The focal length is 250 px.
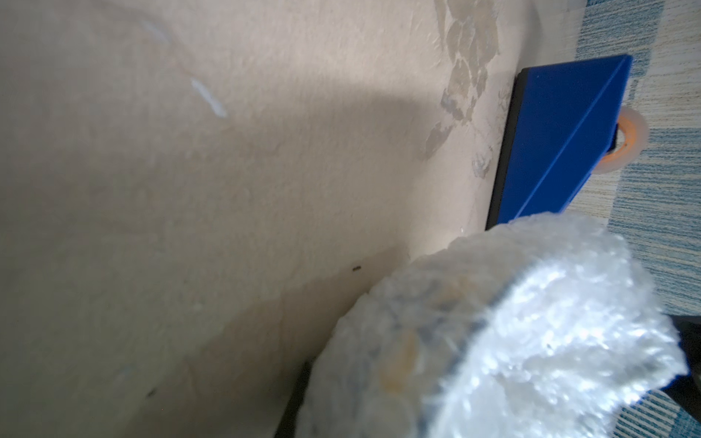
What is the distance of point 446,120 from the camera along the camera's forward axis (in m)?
0.135

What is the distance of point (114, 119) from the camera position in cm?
4.3

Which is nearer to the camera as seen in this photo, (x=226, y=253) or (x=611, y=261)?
(x=226, y=253)

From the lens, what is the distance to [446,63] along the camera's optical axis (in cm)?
12.1

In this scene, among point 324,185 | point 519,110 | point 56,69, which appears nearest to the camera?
point 56,69

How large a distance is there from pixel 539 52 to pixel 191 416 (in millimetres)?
341

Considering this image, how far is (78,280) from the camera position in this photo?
44 millimetres

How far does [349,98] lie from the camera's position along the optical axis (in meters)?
0.081

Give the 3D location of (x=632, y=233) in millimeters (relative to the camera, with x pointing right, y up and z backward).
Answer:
(576, -26, -529)

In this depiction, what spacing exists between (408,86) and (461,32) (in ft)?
0.180

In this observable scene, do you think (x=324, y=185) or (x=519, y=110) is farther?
(x=519, y=110)

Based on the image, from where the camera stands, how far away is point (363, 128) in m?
0.088

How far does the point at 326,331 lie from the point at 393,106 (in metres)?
0.087

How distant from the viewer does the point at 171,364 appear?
5.9 cm

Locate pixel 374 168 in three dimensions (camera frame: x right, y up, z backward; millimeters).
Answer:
(9, 19, -98)

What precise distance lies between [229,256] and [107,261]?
0.023m

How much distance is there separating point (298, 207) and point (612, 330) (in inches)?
4.52

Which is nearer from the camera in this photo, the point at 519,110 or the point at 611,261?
the point at 611,261

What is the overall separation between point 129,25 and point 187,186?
2.8 centimetres

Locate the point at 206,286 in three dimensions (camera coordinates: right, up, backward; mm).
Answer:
(-36, -16, -61)

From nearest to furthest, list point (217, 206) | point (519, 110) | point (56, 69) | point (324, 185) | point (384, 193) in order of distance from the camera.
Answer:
point (56, 69) → point (217, 206) → point (324, 185) → point (384, 193) → point (519, 110)

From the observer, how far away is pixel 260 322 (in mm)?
75

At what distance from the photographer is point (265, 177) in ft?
0.217
